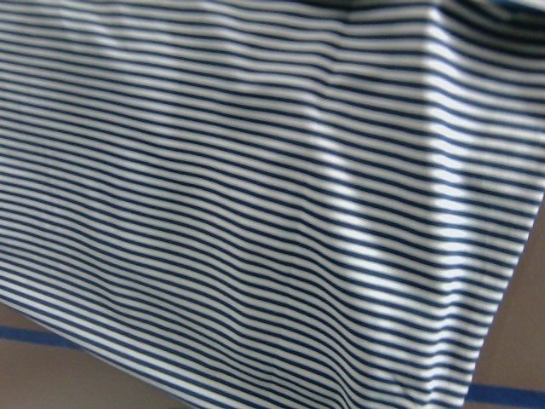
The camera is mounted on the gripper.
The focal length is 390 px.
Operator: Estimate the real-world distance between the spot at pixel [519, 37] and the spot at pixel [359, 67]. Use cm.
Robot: 8.3 centimetres
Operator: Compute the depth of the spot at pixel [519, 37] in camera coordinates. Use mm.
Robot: 205 millimetres
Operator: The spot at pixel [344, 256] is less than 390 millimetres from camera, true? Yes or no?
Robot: Yes
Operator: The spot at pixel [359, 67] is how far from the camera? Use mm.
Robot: 231 millimetres
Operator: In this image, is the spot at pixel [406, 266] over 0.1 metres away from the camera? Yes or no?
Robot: Yes
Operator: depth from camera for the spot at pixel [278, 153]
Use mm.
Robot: 249 millimetres
